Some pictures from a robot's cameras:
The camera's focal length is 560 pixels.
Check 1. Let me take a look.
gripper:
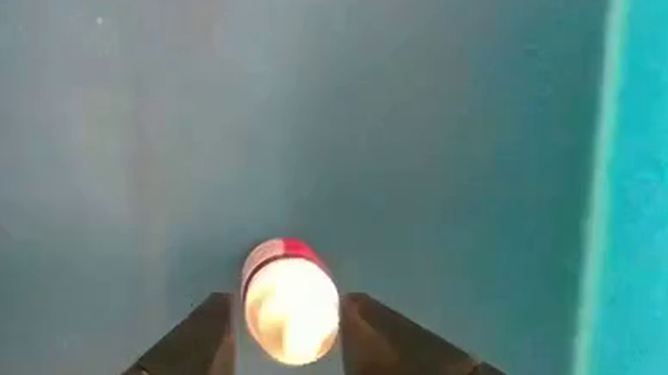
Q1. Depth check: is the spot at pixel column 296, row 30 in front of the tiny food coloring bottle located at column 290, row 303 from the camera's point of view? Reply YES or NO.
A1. NO

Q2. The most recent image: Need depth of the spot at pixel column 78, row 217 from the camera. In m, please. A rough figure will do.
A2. The camera is 0.13 m from the spot at pixel column 78, row 217.

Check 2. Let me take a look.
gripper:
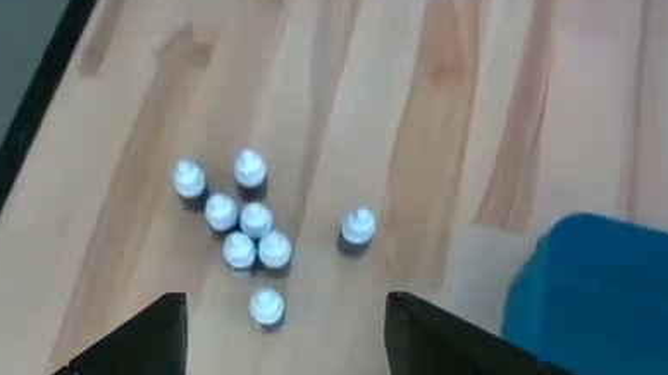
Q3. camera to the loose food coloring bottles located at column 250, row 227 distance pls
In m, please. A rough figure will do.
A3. 0.30 m, roughly.

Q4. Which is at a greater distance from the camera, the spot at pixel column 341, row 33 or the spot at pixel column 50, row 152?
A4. That would be the spot at pixel column 341, row 33.

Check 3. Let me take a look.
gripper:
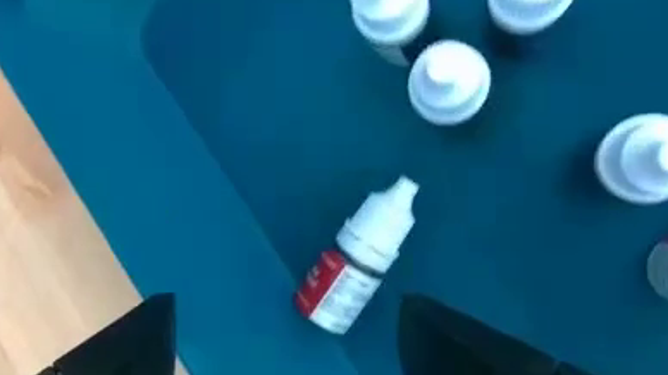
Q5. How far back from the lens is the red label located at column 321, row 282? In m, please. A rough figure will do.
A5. The camera is 0.16 m from the red label located at column 321, row 282.

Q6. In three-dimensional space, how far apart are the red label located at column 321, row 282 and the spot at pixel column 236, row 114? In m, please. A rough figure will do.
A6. approx 0.06 m

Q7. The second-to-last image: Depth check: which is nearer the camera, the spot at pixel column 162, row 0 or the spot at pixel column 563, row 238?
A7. The spot at pixel column 563, row 238 is nearer the lens.

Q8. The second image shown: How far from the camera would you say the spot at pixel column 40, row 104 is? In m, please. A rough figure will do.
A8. Around 0.36 m.

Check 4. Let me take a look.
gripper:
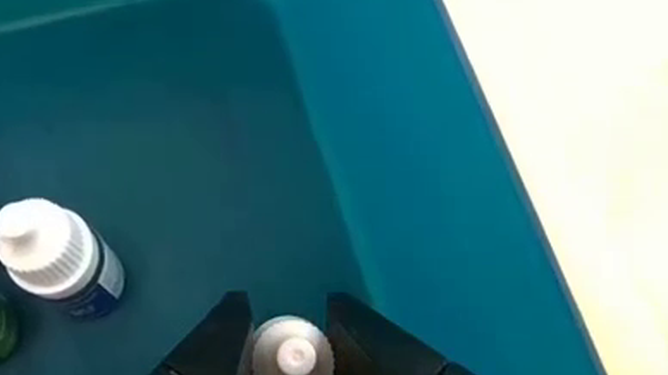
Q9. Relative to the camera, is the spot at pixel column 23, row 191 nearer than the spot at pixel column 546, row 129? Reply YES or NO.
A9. YES

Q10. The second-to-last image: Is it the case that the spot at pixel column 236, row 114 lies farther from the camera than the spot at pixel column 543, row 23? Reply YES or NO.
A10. YES

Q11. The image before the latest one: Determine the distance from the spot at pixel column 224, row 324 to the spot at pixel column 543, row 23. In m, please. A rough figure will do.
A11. Roughly 0.11 m in a straight line.

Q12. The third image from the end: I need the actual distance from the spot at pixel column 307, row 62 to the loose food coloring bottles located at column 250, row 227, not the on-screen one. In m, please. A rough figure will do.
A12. About 0.14 m, straight-line.

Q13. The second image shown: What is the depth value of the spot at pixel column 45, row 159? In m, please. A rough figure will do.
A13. The spot at pixel column 45, row 159 sits about 0.35 m away.

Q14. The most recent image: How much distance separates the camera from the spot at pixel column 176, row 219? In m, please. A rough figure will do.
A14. Looks like 0.14 m.

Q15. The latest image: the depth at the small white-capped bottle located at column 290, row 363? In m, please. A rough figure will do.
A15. Around 0.09 m.

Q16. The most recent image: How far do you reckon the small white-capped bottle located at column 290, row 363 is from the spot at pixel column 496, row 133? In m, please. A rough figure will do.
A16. Best guess: 0.05 m.

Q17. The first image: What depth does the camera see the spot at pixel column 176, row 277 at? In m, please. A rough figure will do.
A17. It's about 0.13 m away.

